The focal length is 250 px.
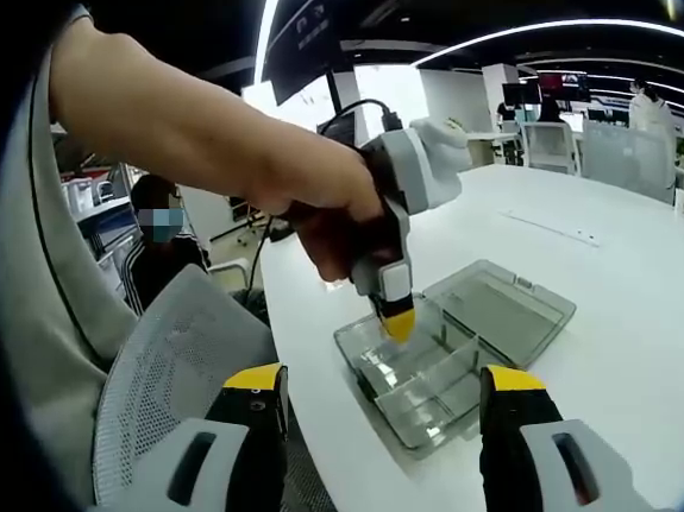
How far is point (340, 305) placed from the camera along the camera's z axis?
39.1cm

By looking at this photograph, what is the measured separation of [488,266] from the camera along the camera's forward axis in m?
0.306

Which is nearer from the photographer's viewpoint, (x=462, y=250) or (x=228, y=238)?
(x=462, y=250)

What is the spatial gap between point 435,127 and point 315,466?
0.989 ft

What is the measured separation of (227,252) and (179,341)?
11.828 ft

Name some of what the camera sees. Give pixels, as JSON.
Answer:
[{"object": "mesh chair", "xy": [165, 372]}]

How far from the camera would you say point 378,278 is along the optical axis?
6.56 inches

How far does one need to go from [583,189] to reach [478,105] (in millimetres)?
5572

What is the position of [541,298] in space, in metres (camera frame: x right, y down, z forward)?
(0.235, 0.052, 0.226)

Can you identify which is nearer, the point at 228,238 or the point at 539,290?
the point at 539,290

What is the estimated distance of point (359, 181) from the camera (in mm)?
154

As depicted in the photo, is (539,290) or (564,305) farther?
(539,290)

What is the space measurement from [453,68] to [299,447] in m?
6.308

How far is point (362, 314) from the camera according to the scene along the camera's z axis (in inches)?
14.18

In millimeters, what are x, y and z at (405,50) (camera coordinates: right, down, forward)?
(1039, -3985, 3511)

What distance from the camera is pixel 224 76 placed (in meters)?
2.980

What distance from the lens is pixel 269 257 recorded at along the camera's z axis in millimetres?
670

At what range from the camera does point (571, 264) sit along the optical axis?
0.947ft
